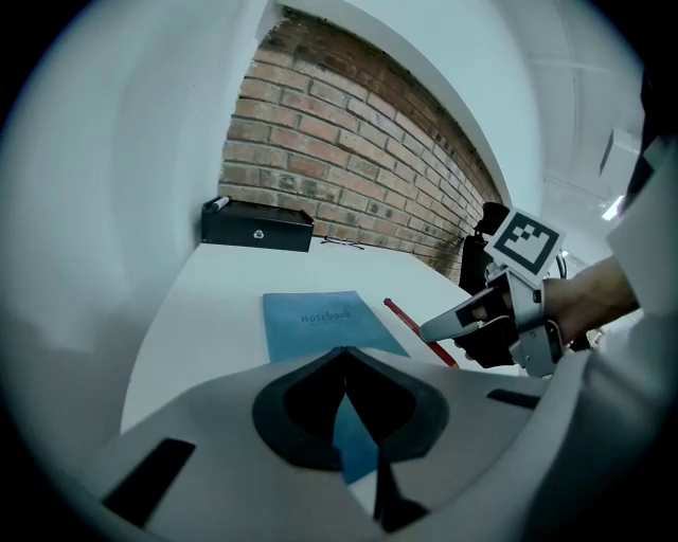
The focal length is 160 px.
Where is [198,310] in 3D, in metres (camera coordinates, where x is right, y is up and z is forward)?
(-0.169, -0.049, 0.149)

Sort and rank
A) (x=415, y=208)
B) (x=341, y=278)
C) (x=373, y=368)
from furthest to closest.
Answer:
(x=415, y=208) > (x=341, y=278) > (x=373, y=368)

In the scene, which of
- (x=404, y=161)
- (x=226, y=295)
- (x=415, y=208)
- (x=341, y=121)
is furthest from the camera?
(x=415, y=208)

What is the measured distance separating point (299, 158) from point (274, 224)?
0.746ft

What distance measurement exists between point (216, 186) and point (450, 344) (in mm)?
633

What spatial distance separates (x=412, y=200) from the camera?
63.4 cm

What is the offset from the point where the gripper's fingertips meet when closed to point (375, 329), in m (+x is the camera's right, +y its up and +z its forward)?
(0.037, -0.028, 0.096)

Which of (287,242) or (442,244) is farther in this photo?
(442,244)

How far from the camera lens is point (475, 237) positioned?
2.599 feet

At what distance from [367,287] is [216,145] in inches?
18.78

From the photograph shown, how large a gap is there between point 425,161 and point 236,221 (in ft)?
2.38

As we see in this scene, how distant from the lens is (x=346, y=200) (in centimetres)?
51.6

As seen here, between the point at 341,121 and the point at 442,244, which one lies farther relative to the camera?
the point at 442,244

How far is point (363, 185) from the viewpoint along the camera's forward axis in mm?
514

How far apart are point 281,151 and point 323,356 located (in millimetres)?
485

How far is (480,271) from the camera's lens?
0.78 meters

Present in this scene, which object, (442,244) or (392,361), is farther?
(442,244)

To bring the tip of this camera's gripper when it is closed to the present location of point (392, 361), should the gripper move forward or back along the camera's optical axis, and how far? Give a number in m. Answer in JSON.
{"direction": "back", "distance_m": 0.029}

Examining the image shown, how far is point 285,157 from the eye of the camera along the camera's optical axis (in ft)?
1.23

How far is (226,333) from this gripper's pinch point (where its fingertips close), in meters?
0.14

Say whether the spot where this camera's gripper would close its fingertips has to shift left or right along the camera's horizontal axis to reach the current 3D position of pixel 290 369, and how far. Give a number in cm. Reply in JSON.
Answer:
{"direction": "left", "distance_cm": 3.4}

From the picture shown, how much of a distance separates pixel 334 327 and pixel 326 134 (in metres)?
0.50

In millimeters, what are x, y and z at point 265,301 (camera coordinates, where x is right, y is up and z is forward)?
(-99, -41, 193)

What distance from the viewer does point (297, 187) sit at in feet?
1.41

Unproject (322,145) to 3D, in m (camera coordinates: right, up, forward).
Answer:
(-0.056, 0.359, 0.396)

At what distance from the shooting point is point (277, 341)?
15.0 centimetres

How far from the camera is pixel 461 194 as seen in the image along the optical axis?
0.76 meters
